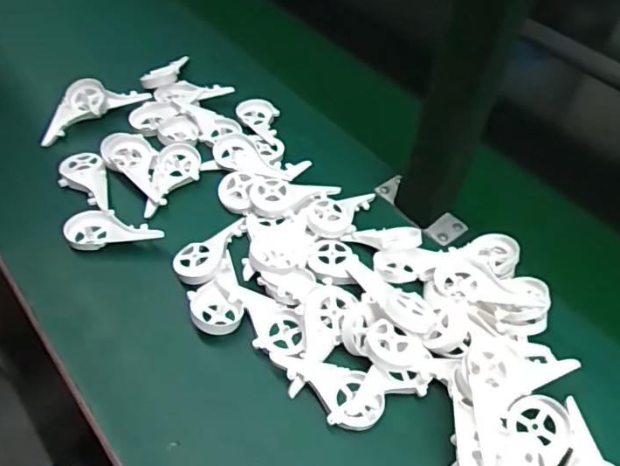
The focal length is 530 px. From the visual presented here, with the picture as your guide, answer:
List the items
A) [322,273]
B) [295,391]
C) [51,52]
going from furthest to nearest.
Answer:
[51,52] → [322,273] → [295,391]

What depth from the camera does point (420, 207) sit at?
55.1 centimetres

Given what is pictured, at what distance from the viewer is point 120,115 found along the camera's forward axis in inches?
24.10

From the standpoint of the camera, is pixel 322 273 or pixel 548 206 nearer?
pixel 322 273

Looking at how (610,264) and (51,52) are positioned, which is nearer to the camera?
(610,264)

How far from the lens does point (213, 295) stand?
1.520ft

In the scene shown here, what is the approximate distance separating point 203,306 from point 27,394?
80.2 centimetres

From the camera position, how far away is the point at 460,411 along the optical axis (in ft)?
1.290

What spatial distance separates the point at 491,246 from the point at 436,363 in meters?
0.141

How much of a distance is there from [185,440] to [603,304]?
459 mm

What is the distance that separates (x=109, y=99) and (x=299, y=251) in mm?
308

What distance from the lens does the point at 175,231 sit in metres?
0.510

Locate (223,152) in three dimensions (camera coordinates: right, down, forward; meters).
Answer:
(-0.094, -0.088, 0.581)

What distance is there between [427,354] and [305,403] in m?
0.106

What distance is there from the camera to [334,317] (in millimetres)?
437

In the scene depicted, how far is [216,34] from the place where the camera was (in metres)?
0.854

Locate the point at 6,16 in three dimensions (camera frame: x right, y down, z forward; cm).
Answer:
(-48.3, -34.5, 84.5)

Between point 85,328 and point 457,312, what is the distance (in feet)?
1.026

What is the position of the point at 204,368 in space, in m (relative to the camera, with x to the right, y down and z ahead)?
(-0.085, 0.110, 0.426)

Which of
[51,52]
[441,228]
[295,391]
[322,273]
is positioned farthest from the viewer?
[51,52]

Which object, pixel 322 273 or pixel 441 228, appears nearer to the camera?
pixel 322 273

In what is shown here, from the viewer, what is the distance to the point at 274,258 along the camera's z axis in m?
0.487

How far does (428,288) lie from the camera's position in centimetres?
48.5
